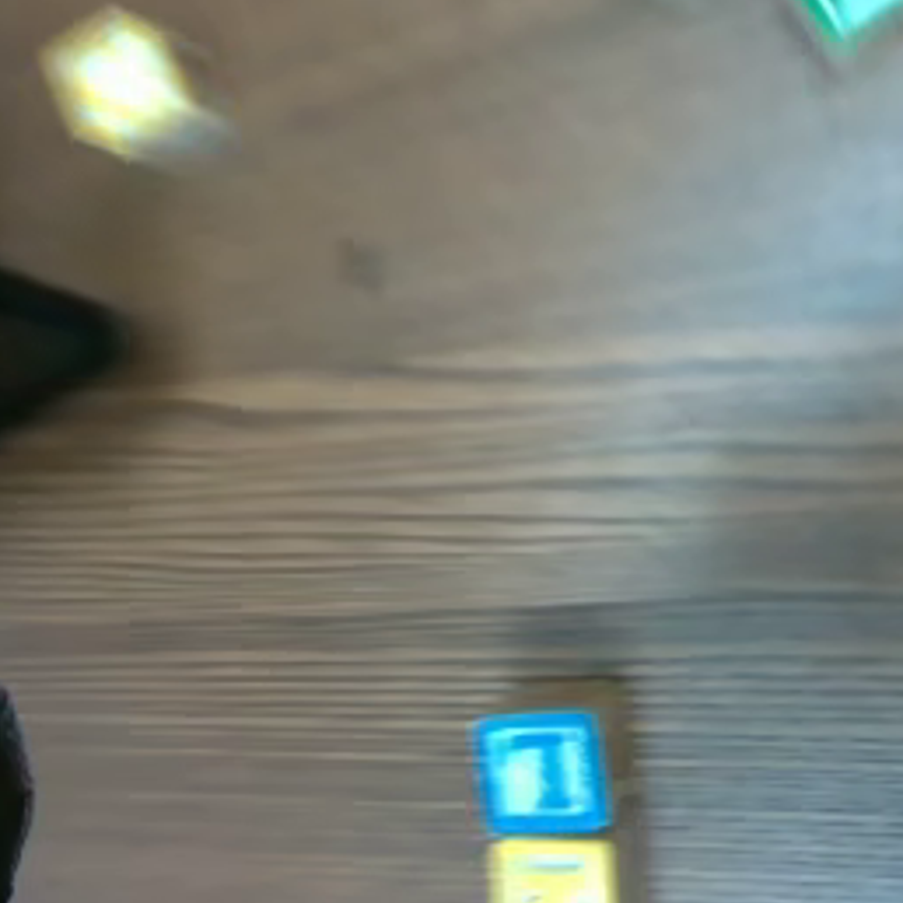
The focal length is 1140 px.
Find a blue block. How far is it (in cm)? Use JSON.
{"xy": [544, 754], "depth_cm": 28.5}
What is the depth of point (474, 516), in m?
0.324
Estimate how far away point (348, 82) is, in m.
0.340
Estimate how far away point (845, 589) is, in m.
0.296
